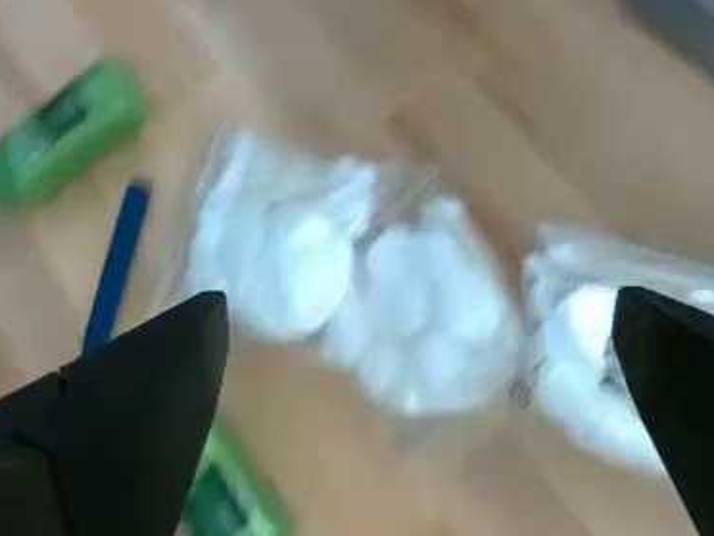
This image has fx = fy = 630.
What's the horizontal offset of the small green bottle at pixel (48, 146) from the tool tip in this view (cm)? No need to be exact. Use a full sentence.
Measured sideways from the fingers, the position of the small green bottle at pixel (48, 146) is 17 centimetres to the left.
From the fingertips, how far forward (along the gripper axis) is the small green bottle at pixel (48, 146) (cm)? No need to be exact. Use a full sentence.
Looking down the gripper's axis, the fingertips are behind the small green bottle at pixel (48, 146) by 20 centimetres.
